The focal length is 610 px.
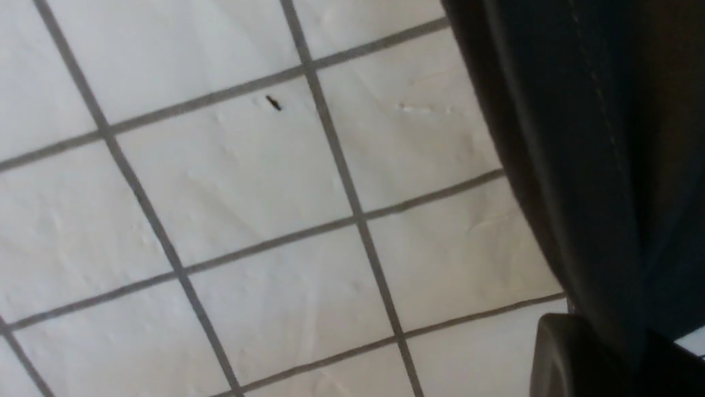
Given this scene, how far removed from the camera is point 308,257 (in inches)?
6.23

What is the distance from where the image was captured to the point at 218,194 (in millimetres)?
149

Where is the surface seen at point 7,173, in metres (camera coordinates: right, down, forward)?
(-0.079, -0.006, 0.143)

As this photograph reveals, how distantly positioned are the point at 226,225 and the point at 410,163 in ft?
0.157

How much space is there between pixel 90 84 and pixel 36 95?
1.2cm

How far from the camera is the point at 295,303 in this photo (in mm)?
164

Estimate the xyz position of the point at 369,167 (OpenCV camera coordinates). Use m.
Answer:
(0.004, -0.008, 0.149)

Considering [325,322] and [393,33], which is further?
[325,322]

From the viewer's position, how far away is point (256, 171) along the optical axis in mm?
148

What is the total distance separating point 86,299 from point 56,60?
0.199 ft

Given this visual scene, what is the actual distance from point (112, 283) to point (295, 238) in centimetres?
4.8

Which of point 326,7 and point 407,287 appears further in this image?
point 407,287

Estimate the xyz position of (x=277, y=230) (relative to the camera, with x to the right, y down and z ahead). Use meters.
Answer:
(-0.019, 0.008, 0.154)

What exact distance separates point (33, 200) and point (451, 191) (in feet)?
0.328

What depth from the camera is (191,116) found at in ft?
0.462

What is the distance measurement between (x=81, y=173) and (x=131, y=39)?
0.034 meters

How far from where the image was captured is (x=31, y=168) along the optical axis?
0.143 meters

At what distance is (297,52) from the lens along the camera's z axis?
0.136 meters

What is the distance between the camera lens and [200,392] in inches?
6.81

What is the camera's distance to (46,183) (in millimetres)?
145
